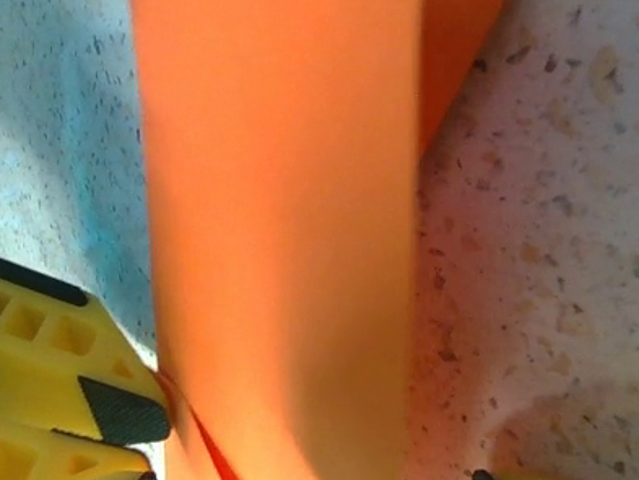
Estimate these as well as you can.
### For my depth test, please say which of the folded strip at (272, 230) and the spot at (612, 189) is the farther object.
the folded strip at (272, 230)

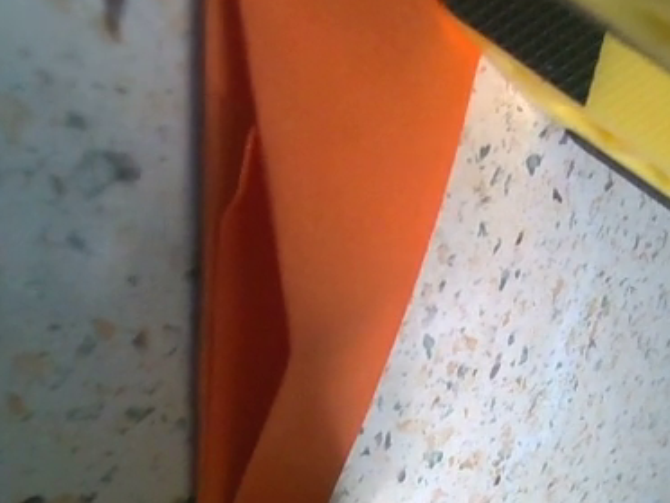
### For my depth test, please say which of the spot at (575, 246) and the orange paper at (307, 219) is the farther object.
the spot at (575, 246)

